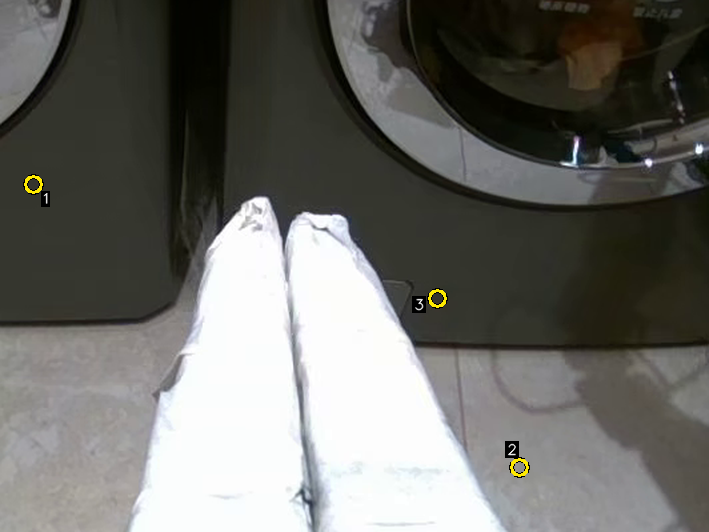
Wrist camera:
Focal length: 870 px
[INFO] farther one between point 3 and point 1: point 3
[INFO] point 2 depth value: 105.3 cm
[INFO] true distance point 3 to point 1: 47.3 cm
